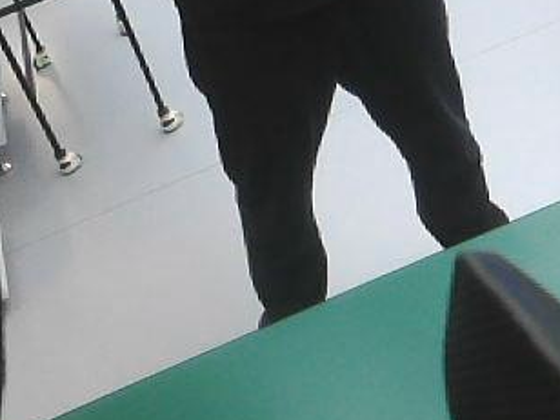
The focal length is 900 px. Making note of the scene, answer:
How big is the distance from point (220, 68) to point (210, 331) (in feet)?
3.344

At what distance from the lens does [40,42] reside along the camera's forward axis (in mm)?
4013

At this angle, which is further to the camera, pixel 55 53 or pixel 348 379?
pixel 55 53

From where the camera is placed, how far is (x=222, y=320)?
7.150 ft

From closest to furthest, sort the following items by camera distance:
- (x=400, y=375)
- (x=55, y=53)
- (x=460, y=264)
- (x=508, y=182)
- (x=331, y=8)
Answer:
(x=460, y=264) → (x=400, y=375) → (x=331, y=8) → (x=508, y=182) → (x=55, y=53)

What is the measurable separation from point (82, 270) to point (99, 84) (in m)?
1.174

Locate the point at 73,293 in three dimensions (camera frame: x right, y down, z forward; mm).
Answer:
(-553, 223, 2440)

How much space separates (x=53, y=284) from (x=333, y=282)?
32.99 inches

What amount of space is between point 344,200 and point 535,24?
35.04 inches

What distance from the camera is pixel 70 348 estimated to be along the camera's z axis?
89.27 inches

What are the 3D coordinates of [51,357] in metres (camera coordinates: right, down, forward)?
(-0.563, 0.359, 2.264)

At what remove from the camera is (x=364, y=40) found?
1.306m

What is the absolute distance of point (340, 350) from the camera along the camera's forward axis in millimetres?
807

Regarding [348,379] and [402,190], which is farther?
[402,190]

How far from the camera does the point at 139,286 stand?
7.790 ft

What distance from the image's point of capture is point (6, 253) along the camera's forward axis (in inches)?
105.98

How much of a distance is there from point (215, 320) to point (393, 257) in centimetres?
44.7

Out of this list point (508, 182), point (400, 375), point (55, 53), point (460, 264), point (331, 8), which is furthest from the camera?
point (55, 53)

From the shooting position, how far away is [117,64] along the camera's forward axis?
11.680 feet

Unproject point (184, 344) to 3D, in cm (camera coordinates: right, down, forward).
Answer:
(-22.4, 31.1, 215.9)

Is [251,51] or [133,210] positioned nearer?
[251,51]

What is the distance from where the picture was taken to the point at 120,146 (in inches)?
118.64

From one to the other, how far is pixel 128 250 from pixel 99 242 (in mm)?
118
